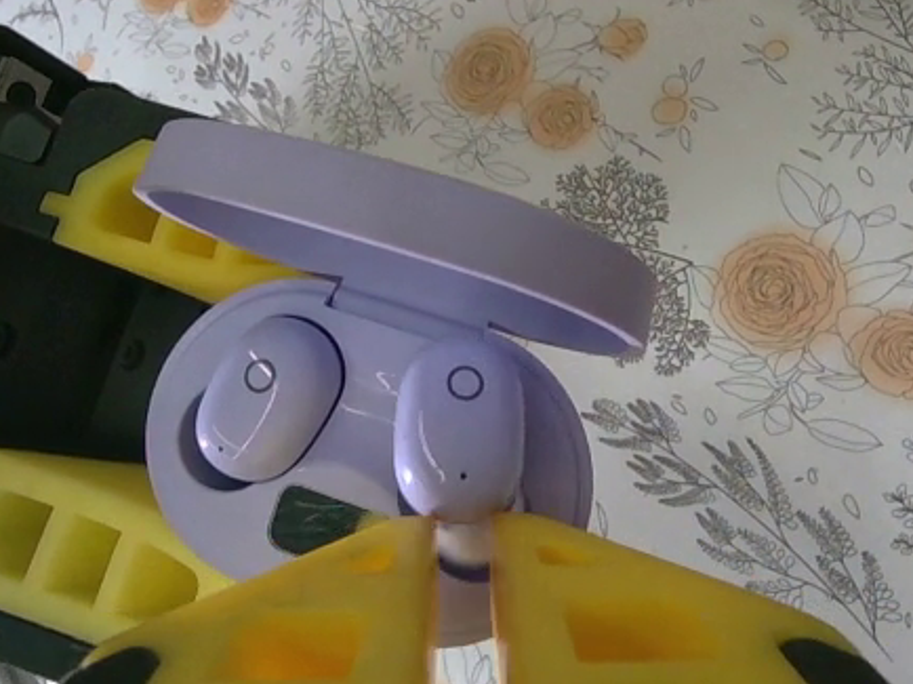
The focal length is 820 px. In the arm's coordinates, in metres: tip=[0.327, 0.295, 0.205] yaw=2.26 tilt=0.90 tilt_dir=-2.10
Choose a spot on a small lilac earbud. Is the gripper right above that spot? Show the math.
Small lilac earbud: pixel (459, 400)
Where the gripper would land: (464, 554)
Error right in the image ≈ 0.002 m
Error up in the image ≈ 0.017 m
Image right, in the arm's axes = (cos(yaw), sin(yaw)) = (cos(2.26), sin(2.26)) = (-0.636, 0.772)
Image up, in the arm's axes = (-sin(yaw), cos(yaw)) = (-0.772, -0.636)
Move = error right × image right + error up × image up = 0.002 × (-0.636, 0.772) + 0.017 × (-0.772, -0.636) = (-0.014, -0.009) m
New position = tip + move = (0.327, 0.295) + (-0.014, -0.009) = (0.313, 0.286) m
Distance to move = √((-0.014)² + (-0.009)²) = 0.017 m
Lined up (within 0.02 m)? 0.017 < 0.02, so yes
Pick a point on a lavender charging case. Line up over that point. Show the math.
Lavender charging case: pixel (398, 226)
Where the gripper would land: (464, 554)
Error right in the image ≈ 0.008 m (measured parallel to the ground, though from here the point appears left of the landing spot)
Error up in the image ≈ 0.027 m
Image right, in the arm's axes = (cos(yaw), sin(yaw)) = (cos(2.26), sin(2.26)) = (-0.636, 0.772)
Image up, in the arm's axes = (-sin(yaw), cos(yaw)) = (-0.772, -0.636)
Move = error right × image right + error up × image up = 0.008 × (-0.636, 0.772) + 0.027 × (-0.772, -0.636) = (-0.026, -0.011) m
New position = tip + move = (0.327, 0.295) + (-0.026, -0.011) = (0.301, 0.284) m
Distance to move = √((-0.026)² + (-0.011)²) = 0.028 m
Lined up before the move (within 0.02 m)? 0.028 ≥ 0.02, so no
